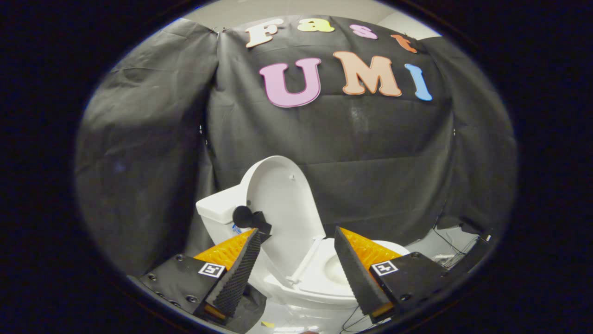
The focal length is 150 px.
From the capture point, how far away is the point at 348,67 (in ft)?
1.80

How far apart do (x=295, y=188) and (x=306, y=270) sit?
331mm

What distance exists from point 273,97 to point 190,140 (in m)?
0.46

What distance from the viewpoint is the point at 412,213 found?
2.533 ft

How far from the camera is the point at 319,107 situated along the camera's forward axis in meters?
0.66

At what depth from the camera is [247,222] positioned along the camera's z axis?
24.6 cm

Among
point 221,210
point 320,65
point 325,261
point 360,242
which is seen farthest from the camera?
point 320,65

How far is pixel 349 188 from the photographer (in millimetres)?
753

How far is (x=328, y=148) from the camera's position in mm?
712

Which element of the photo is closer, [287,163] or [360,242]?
[360,242]

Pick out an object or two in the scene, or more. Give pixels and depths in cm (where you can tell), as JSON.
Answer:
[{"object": "toilet", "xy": [319, 287]}, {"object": "tank", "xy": [215, 211], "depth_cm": 27.7}]

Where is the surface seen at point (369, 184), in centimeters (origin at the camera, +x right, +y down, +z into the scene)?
(36.9, 7.2, 74.7)

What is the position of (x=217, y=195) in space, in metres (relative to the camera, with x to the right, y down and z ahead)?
(-0.227, 0.071, 0.370)

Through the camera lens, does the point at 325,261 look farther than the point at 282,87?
No

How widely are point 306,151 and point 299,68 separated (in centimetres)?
50.3

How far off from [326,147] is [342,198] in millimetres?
315

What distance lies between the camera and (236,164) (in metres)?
0.72

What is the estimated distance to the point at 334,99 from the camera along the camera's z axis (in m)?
0.63
